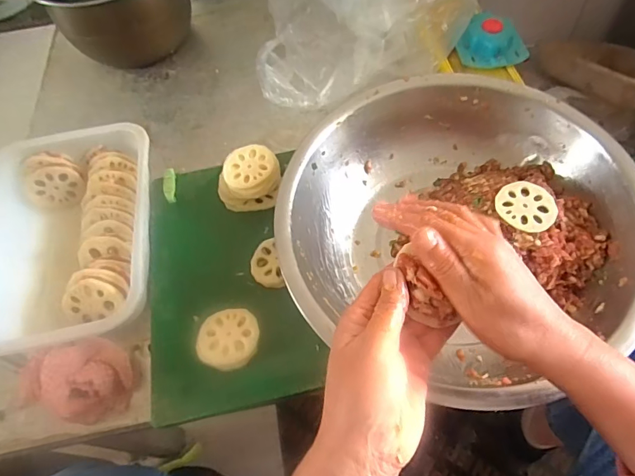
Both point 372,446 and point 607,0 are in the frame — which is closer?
point 372,446

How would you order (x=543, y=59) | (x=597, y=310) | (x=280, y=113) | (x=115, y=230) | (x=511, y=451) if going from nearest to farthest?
1. (x=597, y=310)
2. (x=115, y=230)
3. (x=280, y=113)
4. (x=511, y=451)
5. (x=543, y=59)

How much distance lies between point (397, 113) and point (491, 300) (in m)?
0.329

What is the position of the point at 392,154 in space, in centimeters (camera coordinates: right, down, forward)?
(10.0, -11.0, 56.9)

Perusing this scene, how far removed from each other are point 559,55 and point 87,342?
1020mm

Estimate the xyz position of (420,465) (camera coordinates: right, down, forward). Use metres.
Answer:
(0.185, 0.404, 0.781)

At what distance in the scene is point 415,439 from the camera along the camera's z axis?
284 millimetres

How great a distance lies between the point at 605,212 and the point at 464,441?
0.514 meters

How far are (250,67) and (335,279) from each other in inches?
16.56

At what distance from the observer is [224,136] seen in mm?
669

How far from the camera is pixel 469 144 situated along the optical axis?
21.98 inches

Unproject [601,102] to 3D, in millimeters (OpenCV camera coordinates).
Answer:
(567, -272, 832)

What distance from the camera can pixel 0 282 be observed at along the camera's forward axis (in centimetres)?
55.6

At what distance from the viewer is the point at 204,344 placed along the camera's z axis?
495 millimetres

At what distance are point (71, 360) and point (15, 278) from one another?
16.8 cm

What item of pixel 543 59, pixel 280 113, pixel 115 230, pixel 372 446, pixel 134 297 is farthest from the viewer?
pixel 543 59

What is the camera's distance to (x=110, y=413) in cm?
48.7

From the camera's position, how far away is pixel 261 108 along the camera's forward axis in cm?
68.1

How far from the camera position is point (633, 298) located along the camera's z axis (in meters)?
0.385

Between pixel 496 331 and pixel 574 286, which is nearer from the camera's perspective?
pixel 496 331

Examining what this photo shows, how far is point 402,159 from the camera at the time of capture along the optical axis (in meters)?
0.571

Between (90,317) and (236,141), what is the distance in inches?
12.01

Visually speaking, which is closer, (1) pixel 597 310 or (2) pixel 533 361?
(2) pixel 533 361
